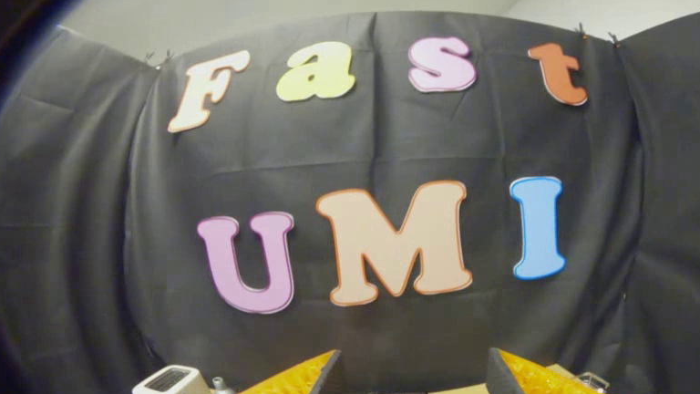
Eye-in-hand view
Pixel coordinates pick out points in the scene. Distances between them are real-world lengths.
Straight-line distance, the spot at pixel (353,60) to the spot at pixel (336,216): 52cm.
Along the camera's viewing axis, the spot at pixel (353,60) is 80cm out.
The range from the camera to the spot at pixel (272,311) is 74cm.
